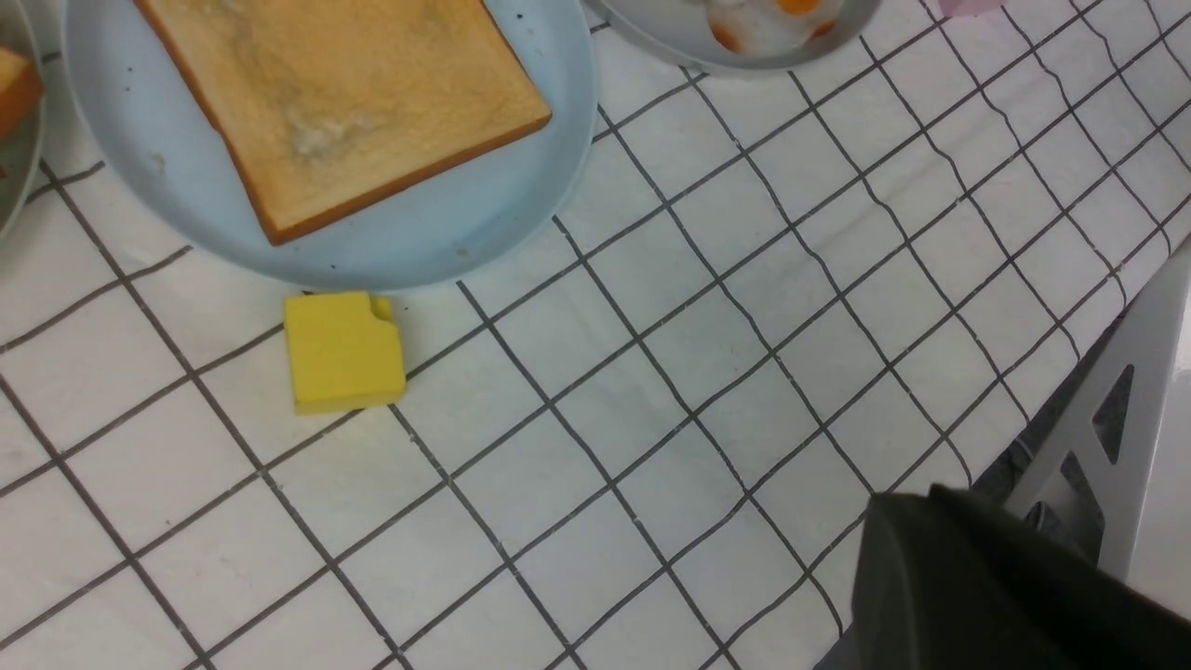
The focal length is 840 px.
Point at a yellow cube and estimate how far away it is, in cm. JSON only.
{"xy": [341, 328], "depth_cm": 28.5}
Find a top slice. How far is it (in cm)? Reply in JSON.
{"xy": [357, 91], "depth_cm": 32.0}
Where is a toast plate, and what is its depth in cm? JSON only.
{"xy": [411, 243], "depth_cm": 33.6}
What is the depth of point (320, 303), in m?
0.285
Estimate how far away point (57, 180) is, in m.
0.298
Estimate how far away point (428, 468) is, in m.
0.317
